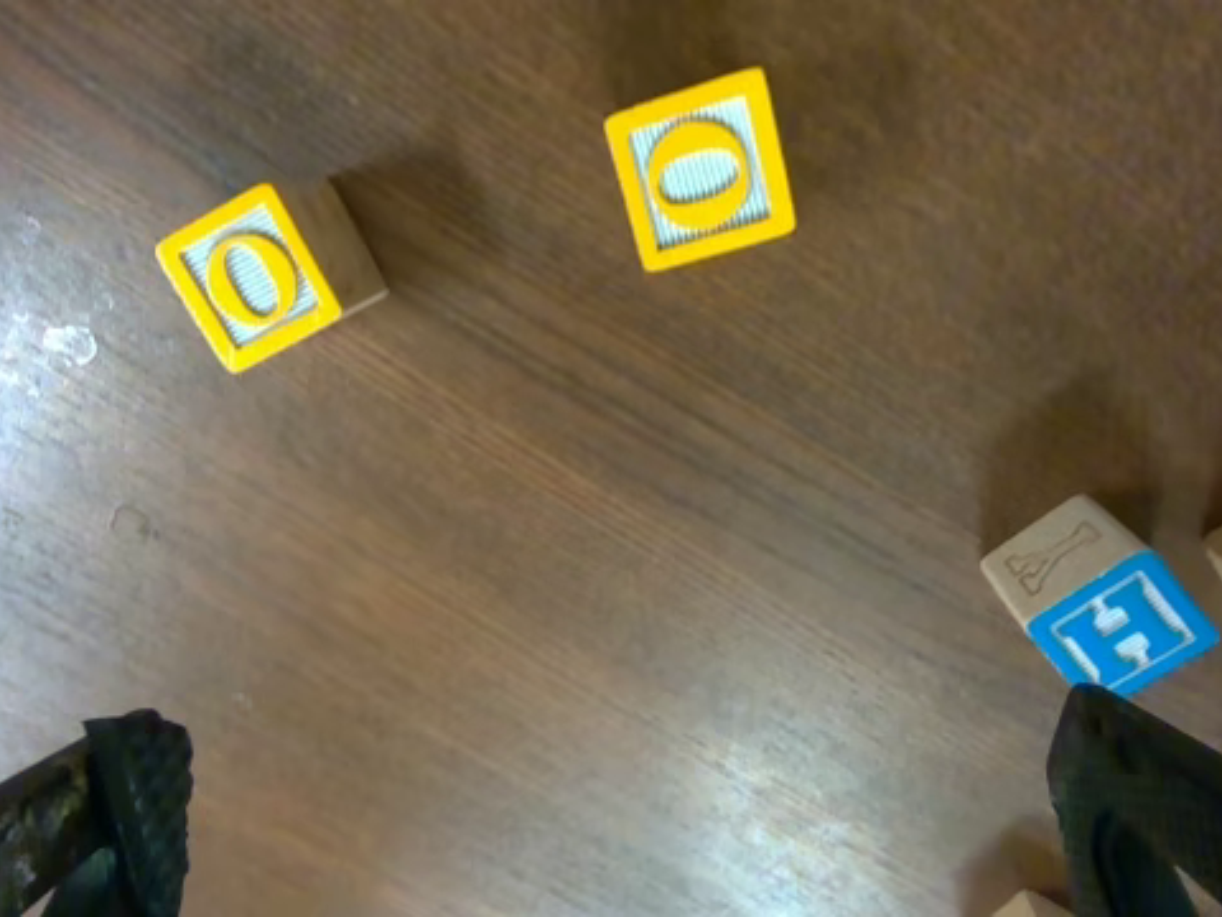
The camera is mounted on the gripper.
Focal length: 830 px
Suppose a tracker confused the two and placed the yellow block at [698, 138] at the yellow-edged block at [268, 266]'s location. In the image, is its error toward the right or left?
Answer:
Left
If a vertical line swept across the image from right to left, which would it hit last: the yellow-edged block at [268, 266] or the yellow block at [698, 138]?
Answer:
The yellow-edged block
